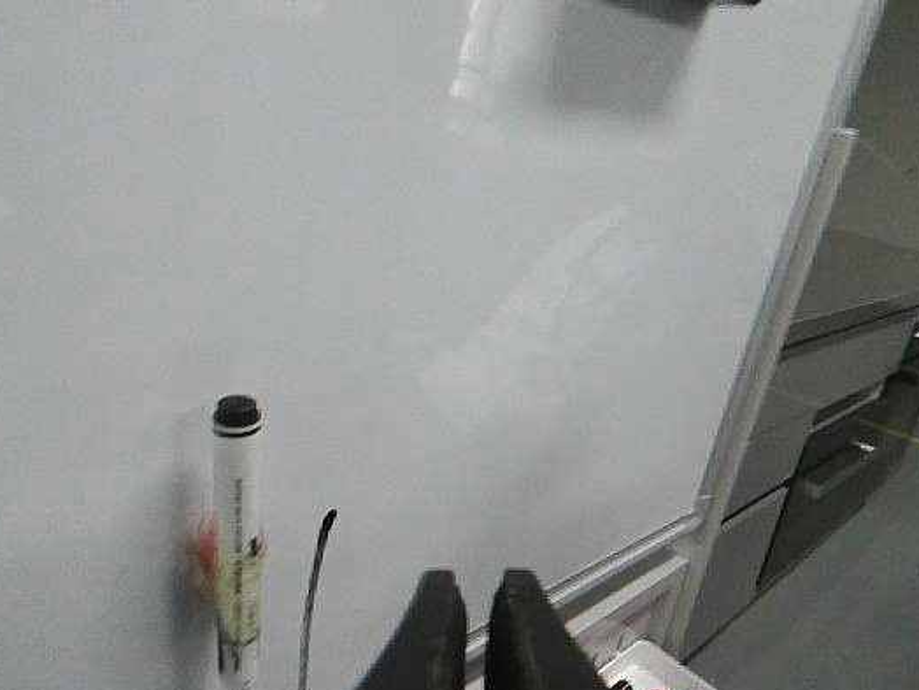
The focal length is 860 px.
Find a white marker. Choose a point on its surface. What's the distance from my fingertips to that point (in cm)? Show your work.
Where the fingertips would meet: pixel (478, 632), depth ≈ 11.6 cm
White marker: pixel (237, 422), depth ≈ 27.6 cm
Forward = object depth - fingertip depth = 27.6 - 11.6 = 16.0 cm
Right of the fingertips ≈ -7.8 cm
Down from the fingertips ≈ -2.2 cm
Distance = sqrt(forward^2 + right^2 + down^2) = sqrt(16.0^2 + (-7.8)^2 + (-2.2)^2) = 17.9 cm
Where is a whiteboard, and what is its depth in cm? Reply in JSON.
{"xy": [474, 232], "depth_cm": 36.2}
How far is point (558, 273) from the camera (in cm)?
42.0
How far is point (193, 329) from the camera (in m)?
0.274
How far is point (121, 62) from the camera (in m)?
0.229
